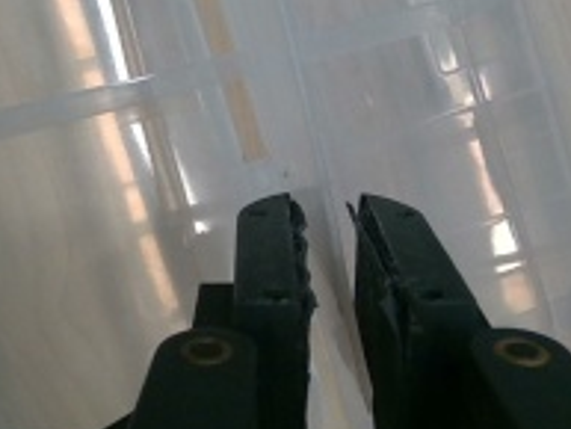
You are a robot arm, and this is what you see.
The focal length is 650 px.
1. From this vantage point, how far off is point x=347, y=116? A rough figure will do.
0.30 meters.
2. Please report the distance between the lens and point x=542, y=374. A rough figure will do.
0.07 meters.
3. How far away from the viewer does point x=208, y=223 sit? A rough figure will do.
0.29 meters.
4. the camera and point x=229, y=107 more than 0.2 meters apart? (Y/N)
Y.
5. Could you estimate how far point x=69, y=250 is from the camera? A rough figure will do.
0.27 meters.
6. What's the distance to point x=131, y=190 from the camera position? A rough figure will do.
0.28 meters.
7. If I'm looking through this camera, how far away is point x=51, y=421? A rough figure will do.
0.26 meters.
